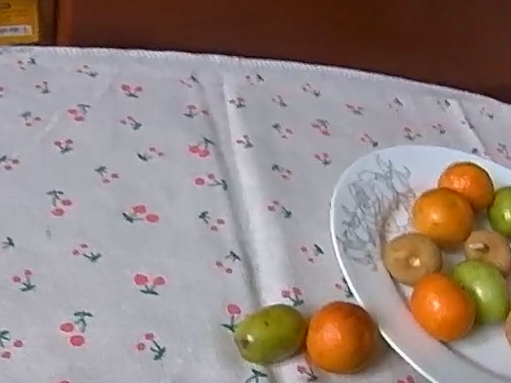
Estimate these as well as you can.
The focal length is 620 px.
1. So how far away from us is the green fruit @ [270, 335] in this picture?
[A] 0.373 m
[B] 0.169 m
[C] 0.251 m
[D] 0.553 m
C
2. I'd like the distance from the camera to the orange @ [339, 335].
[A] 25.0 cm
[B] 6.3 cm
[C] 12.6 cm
A
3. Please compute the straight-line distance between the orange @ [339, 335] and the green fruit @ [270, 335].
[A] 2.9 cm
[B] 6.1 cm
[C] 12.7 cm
A
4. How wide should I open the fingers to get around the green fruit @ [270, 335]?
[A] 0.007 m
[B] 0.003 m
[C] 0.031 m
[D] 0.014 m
C
